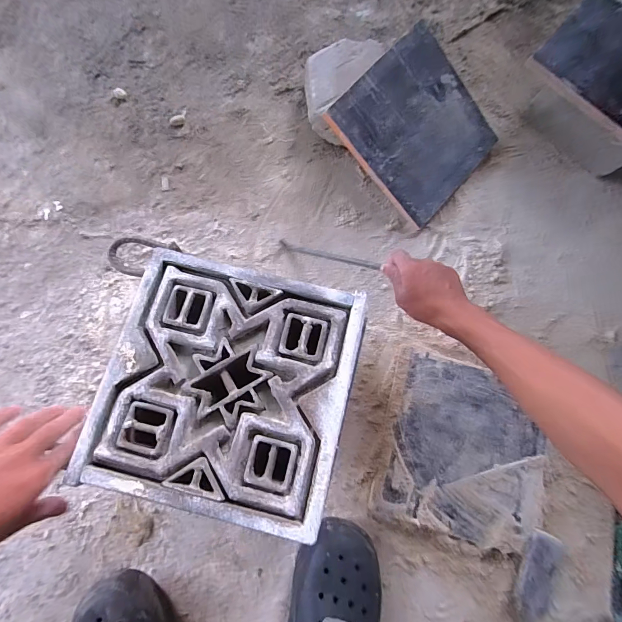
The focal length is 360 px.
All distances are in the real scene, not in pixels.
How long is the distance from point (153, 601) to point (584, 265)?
0.843m

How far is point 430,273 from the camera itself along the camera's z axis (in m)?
0.448

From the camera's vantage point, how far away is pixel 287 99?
2.232 feet

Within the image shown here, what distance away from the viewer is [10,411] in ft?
1.148

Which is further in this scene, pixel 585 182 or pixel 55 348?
pixel 585 182

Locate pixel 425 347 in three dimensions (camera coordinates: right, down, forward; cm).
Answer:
(19.0, 6.0, 59.4)

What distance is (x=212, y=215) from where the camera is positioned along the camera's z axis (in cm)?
63.3

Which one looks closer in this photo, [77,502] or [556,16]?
[77,502]

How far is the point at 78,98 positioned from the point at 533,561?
106.4cm

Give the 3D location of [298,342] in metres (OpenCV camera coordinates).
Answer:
(-0.012, 0.031, 0.353)

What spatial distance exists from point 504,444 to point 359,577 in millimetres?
291

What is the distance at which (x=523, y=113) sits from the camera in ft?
2.292

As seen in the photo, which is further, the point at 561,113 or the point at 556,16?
the point at 556,16

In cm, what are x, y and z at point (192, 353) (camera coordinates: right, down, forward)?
(-11.6, 4.2, 35.4)

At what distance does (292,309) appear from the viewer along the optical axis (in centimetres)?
36.1

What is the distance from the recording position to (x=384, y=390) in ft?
1.883

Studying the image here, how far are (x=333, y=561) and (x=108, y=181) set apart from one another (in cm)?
69.4

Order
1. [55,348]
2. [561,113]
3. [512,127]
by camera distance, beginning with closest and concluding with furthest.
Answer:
[55,348]
[561,113]
[512,127]

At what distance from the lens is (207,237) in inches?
24.60

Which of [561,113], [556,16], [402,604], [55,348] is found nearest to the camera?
[402,604]

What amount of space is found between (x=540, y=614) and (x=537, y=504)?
5.70 inches

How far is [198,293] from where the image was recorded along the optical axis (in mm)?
365

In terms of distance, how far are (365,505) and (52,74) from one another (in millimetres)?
934
